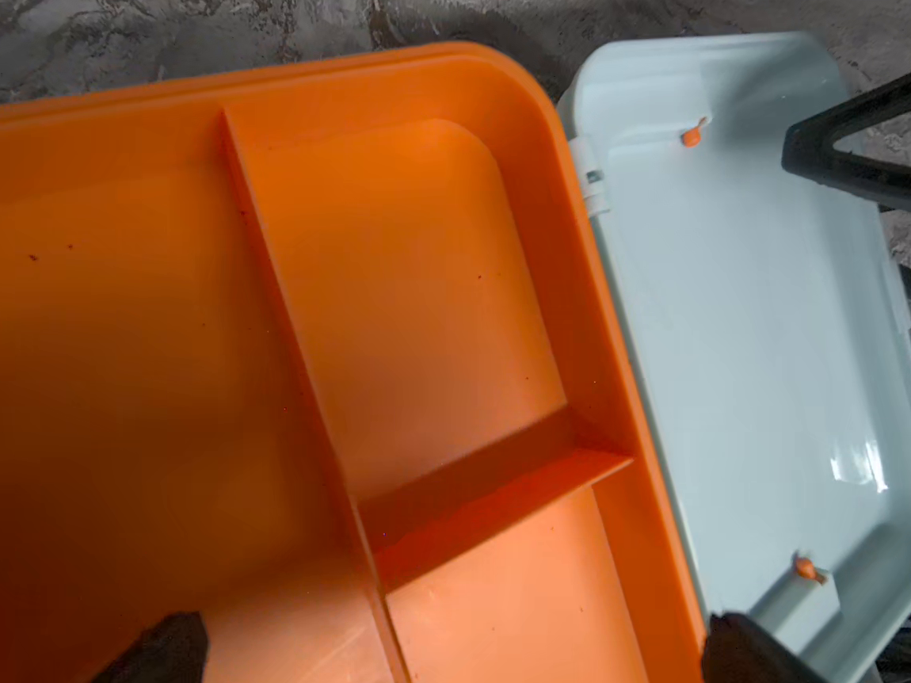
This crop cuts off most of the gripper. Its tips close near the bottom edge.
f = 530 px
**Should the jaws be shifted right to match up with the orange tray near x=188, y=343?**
No.

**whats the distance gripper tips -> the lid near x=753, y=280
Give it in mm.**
177 millimetres.

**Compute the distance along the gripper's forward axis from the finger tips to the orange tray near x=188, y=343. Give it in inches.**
2.0 inches.

